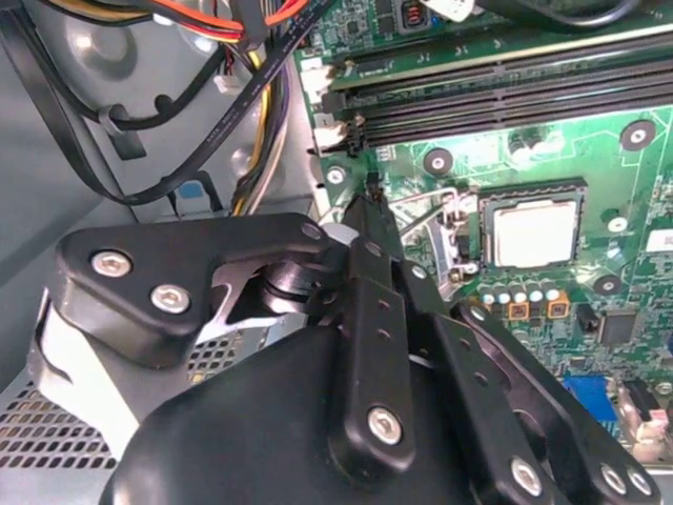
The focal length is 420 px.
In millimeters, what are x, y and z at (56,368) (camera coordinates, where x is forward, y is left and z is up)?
(75, 51, -22)

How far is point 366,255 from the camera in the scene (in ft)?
0.389

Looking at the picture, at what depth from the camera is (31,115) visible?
16.7 centimetres

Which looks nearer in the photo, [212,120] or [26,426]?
[26,426]

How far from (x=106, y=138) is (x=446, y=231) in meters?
0.165

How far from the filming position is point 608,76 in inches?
5.57

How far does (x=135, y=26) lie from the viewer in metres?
0.168

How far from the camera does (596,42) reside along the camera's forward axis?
110mm

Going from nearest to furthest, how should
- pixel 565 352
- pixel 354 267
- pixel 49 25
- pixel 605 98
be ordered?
1. pixel 354 267
2. pixel 605 98
3. pixel 49 25
4. pixel 565 352

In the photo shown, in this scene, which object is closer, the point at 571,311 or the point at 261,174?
the point at 261,174

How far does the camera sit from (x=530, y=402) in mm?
100

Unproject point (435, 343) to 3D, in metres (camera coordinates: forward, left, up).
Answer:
(0.094, -0.023, -0.021)

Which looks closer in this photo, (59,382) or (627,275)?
(59,382)

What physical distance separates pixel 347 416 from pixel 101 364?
40mm

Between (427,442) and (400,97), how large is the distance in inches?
5.06

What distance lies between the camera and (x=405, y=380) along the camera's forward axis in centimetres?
7.5

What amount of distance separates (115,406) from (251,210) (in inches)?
4.92

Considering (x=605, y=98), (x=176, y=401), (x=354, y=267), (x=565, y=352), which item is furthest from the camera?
(x=565, y=352)

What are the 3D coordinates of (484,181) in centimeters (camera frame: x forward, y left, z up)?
(17.7, -6.3, 2.9)

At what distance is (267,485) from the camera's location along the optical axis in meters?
0.055

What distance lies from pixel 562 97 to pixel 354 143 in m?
0.076

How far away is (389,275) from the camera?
114 millimetres

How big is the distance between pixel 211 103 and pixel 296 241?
0.109 meters
